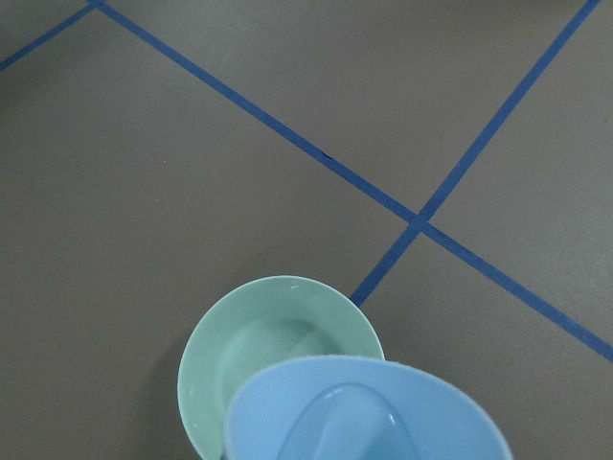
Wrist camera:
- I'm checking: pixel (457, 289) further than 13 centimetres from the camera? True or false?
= true
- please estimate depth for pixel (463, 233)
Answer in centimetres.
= 34.1
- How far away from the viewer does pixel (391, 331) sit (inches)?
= 12.1
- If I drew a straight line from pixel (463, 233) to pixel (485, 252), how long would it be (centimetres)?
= 2.1
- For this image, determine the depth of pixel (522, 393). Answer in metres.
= 0.291
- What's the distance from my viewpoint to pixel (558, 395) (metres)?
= 0.290
